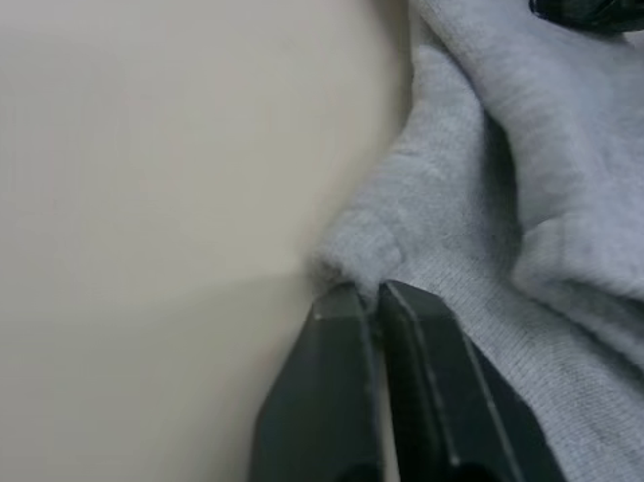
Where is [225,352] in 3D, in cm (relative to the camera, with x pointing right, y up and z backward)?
(-1.7, -2.0, -9.2)

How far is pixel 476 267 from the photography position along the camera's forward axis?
10.5 centimetres

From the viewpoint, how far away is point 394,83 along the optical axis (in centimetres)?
13.8

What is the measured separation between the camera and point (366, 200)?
0.325 ft

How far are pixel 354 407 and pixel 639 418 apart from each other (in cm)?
7.3

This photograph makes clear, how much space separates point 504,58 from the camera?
11.9cm

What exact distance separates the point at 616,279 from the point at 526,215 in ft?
0.065

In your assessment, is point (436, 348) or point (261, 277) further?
point (261, 277)

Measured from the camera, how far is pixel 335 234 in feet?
0.308

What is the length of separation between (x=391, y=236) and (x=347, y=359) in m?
0.035

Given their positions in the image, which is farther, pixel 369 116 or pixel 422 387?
pixel 369 116

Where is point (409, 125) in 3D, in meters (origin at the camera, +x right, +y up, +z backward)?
(0.018, 0.024, -0.112)

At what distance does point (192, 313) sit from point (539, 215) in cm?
6.8

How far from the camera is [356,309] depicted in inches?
3.06

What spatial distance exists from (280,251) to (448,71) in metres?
0.056

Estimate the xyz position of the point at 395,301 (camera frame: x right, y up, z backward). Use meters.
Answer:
(0.011, -0.009, -0.082)

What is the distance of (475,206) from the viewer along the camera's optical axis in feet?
0.359

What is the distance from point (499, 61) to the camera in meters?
0.119

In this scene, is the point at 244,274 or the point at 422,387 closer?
the point at 422,387

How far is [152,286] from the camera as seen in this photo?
92 millimetres

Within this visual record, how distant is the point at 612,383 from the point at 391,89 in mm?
84
